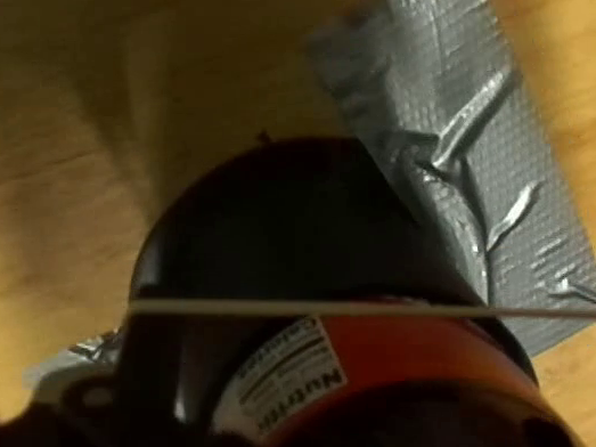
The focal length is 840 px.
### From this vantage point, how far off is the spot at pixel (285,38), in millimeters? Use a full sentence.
The z-distance from the camera to the spot at pixel (285,38) is 222 millimeters.

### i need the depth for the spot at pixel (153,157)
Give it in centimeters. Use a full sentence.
Measured from the camera, the spot at pixel (153,157) is 22.8 centimeters away.

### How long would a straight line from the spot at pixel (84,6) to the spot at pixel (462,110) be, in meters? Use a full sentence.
Between the spot at pixel (84,6) and the spot at pixel (462,110), the distance is 0.108 meters.

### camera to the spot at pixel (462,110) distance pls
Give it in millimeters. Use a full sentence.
The spot at pixel (462,110) has a depth from the camera of 239 millimeters.

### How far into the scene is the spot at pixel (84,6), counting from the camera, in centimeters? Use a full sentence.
The camera sees the spot at pixel (84,6) at a depth of 20.9 centimeters.

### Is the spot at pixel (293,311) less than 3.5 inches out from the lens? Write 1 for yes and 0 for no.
0

